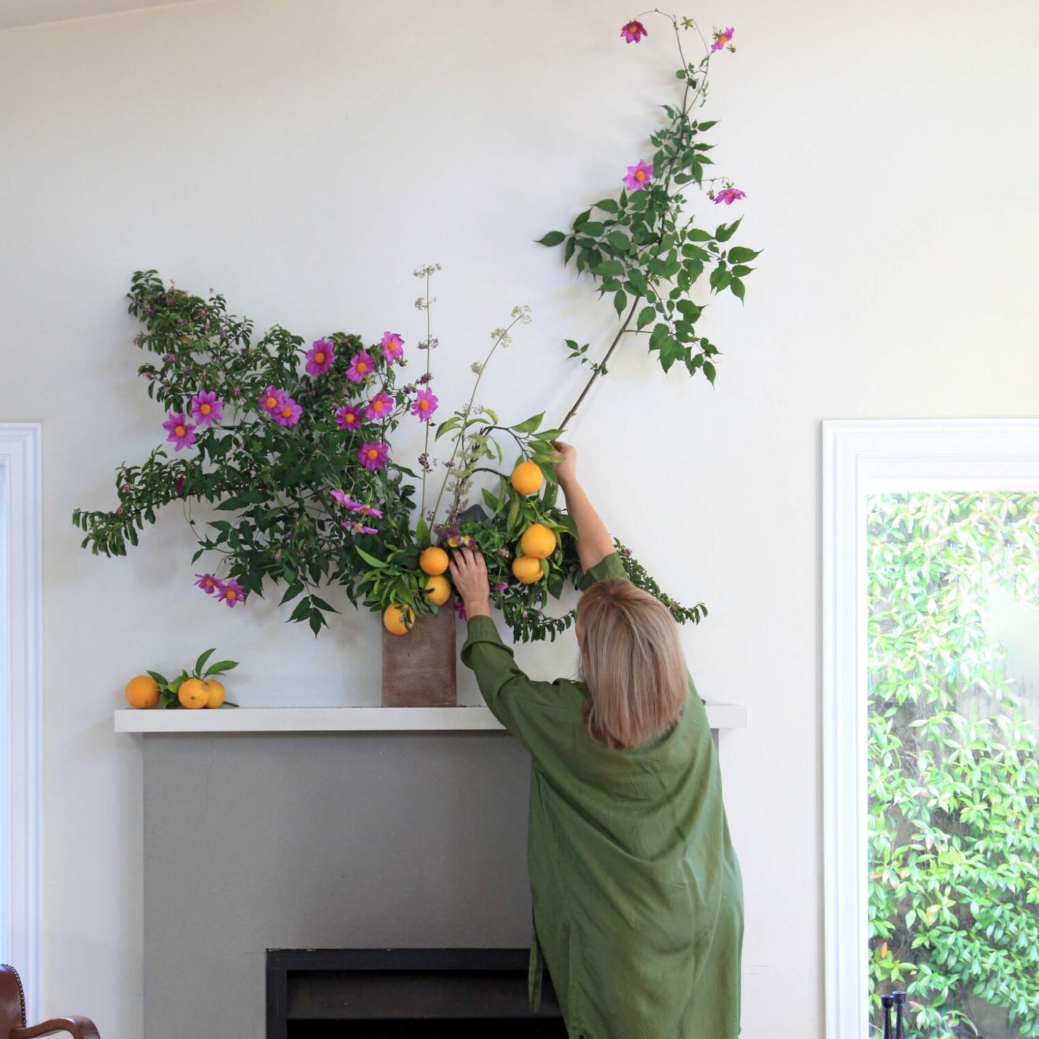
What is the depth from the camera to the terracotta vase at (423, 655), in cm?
311.1
